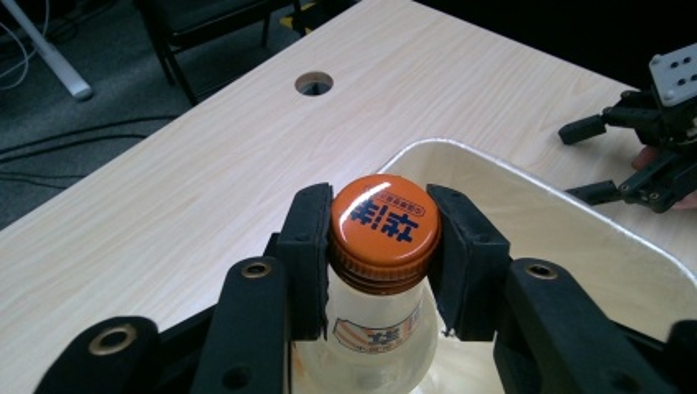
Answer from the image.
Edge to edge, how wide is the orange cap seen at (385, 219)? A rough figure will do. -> 1 in
